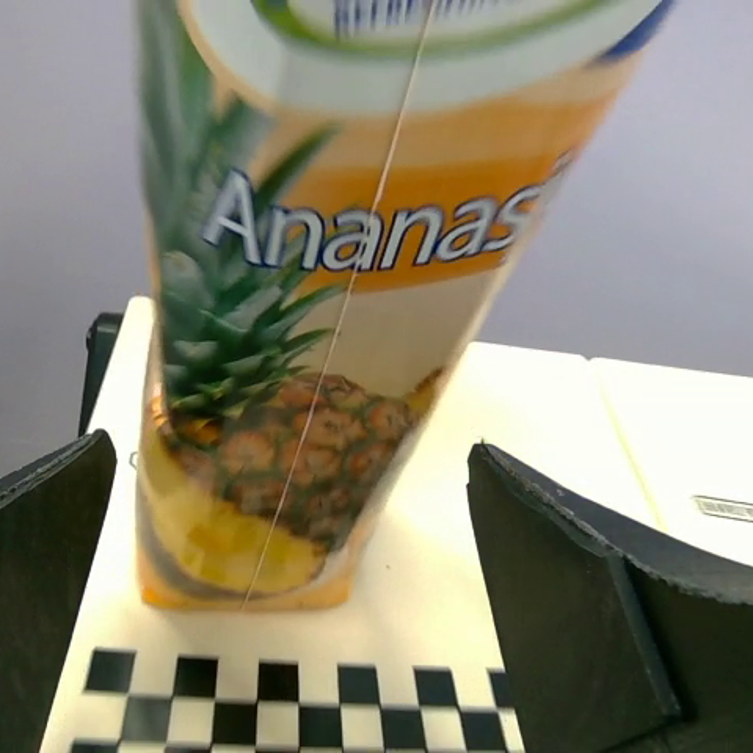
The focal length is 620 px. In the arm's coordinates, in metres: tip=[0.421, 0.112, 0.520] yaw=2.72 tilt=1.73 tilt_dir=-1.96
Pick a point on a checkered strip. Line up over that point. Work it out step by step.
Checkered strip: pixel (287, 691)
Where the gripper would land: (252, 597)
Error right in the picture: about 0.013 m
Error up in the picture: about -0.026 m
Picture right, in the arm's axes = (cos(yaw), sin(yaw)) = (cos(2.72), sin(2.72)) = (-0.912, 0.409)
Picture up, in the arm's axes = (-sin(yaw), cos(yaw)) = (-0.409, -0.912)
Move = error right * picture right + error up * picture up = 0.013 * (-0.912, 0.409) + (-0.026) * (-0.409, -0.912) = (-0.001, 0.029) m
New position = tip + move = (0.421, 0.112) + (-0.001, 0.029) = (0.420, 0.141) m
Length of the move = sqrt((-0.001)^2 + 0.029^2) = 0.029 m
Lined up before moving (within 0.02 m)? 0.029 >= 0.02, so no
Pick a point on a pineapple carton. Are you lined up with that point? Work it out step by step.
Pineapple carton: pixel (303, 314)
Where the gripper would land: (252, 597)
Error right in the picture: about -0.007 m (measured in the arm's xy plane; from this camera angle, the point appears right of the landing spot)
Error up in the picture: about -0.024 m (measured in the arm's xy plane; from this camera angle, the point appears above the landing spot)
Picture right, in the arm's axes = (cos(yaw), sin(yaw)) = (cos(2.72), sin(2.72)) = (-0.912, 0.409)
Picture up, in the arm's axes = (-sin(yaw), cos(yaw)) = (-0.409, -0.912)
Move = error right * picture right + error up * picture up = -0.007 * (-0.912, 0.409) + (-0.024) * (-0.409, -0.912) = (0.016, 0.019) m
New position = tip + move = (0.421, 0.112) + (0.016, 0.019) = (0.437, 0.131) m
Length of the move = sqrt(0.016^2 + 0.019^2) = 0.025 m
Lined up (within 0.02 m)? 0.025 >= 0.02, so no
